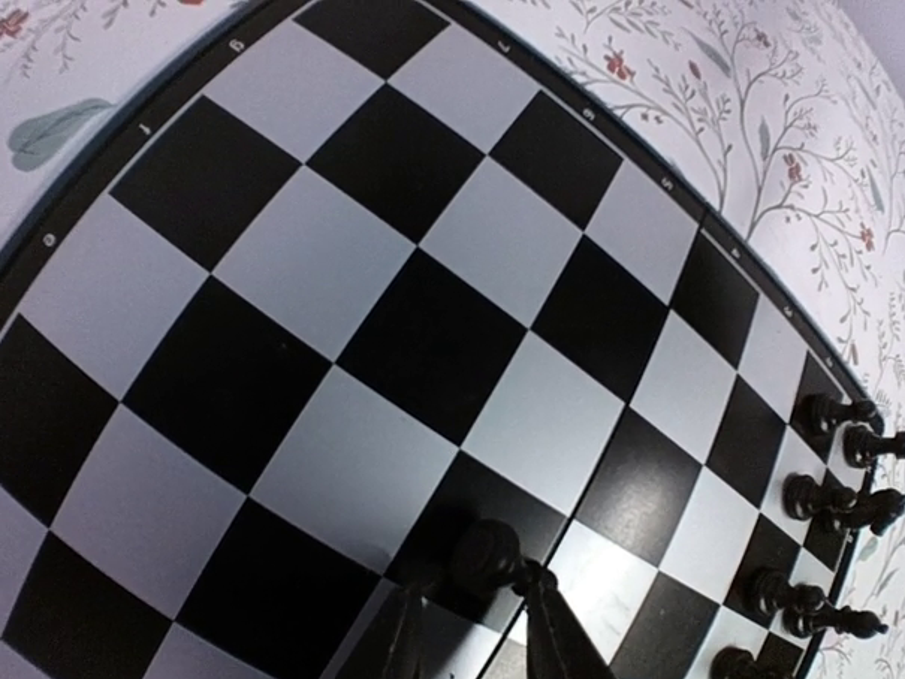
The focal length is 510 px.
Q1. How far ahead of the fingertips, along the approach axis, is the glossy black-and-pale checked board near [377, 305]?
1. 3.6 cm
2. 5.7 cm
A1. 1

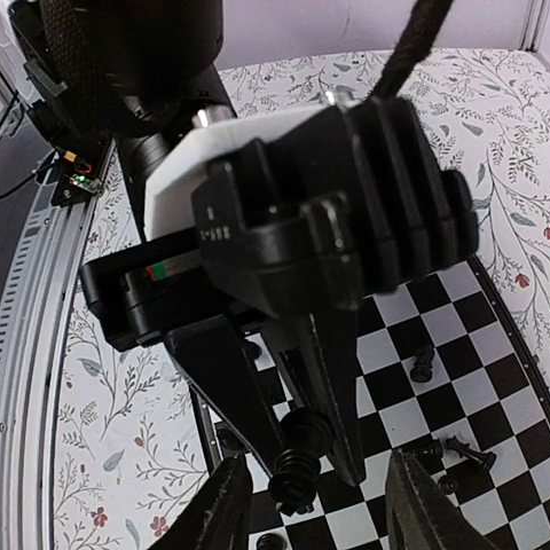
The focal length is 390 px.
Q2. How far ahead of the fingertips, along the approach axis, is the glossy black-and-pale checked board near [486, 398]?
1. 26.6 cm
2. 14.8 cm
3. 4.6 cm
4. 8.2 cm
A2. 2

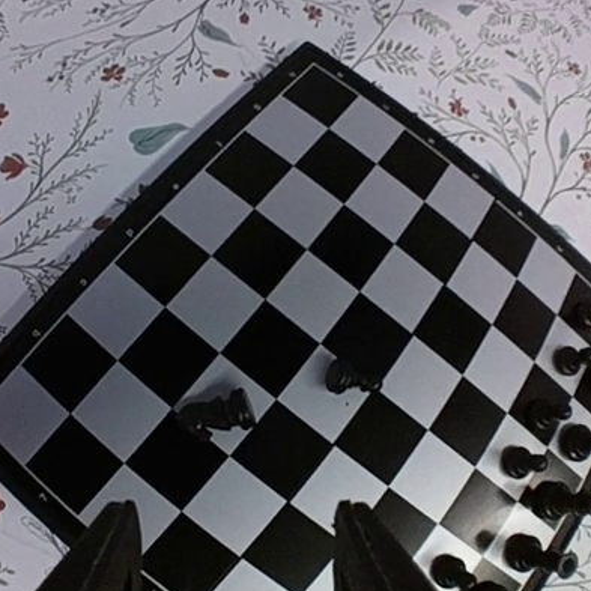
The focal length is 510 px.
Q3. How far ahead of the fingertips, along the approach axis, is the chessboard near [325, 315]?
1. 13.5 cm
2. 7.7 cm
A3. 1

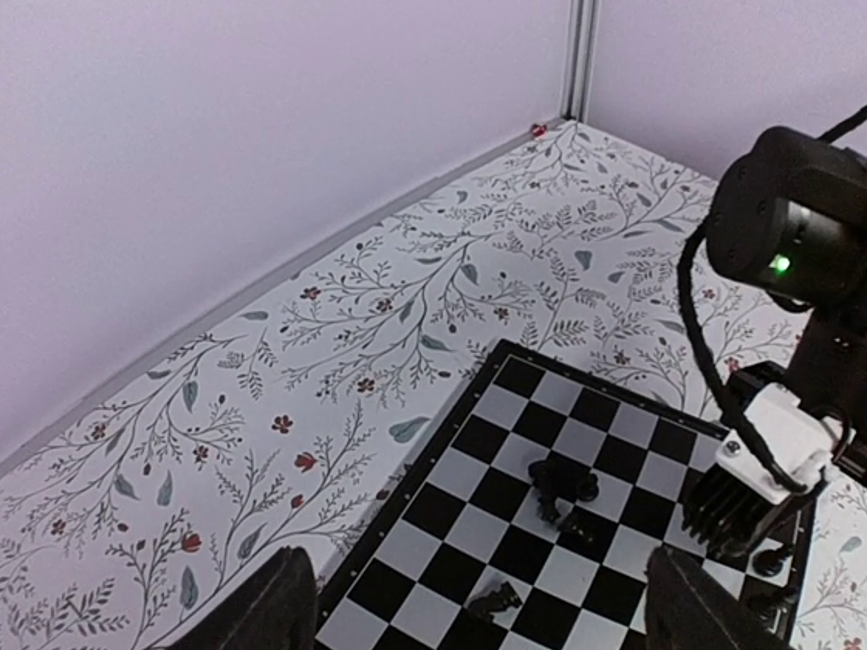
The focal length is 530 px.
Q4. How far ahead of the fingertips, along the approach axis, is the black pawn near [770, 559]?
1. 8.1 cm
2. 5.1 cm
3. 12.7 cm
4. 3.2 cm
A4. 3

